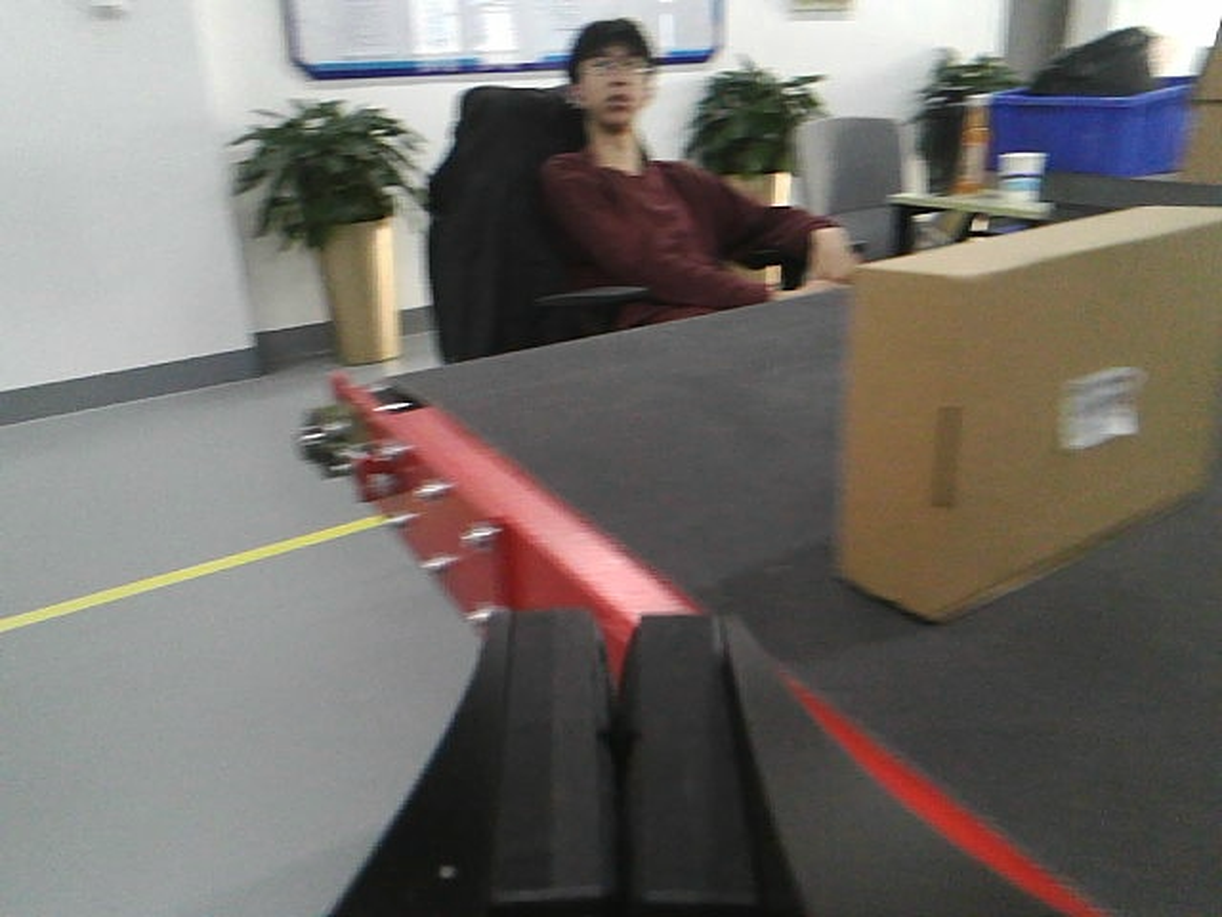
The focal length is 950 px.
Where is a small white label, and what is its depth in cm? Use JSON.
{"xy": [1104, 405], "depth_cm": 50.6}
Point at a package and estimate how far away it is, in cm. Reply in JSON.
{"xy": [1032, 402], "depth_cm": 45.9}
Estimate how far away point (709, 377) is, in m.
0.888
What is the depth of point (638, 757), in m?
0.094
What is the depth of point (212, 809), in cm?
145.9
